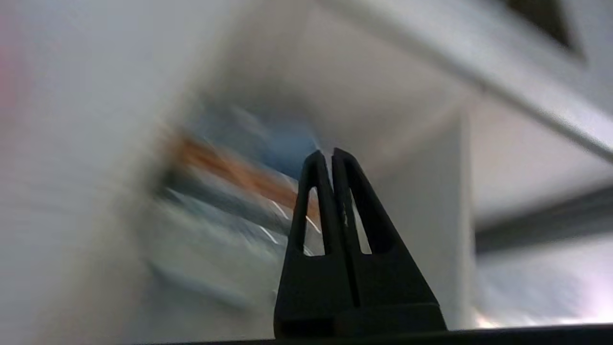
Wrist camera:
Camera-to-blurred rack located at (230, 192) range? [centimeters] The camera is separated from the blurred rack located at (230, 192) by 52.0cm.
Camera-to-pixel (243, 199) range? [centimeters] The camera is separated from pixel (243, 199) by 52.5cm.
Camera-to-pixel (461, 305) range? [centimeters] The camera is separated from pixel (461, 305) by 32.8cm.
Camera-to-pixel (548, 298) range? [centimeters] The camera is separated from pixel (548, 298) by 82.9cm.
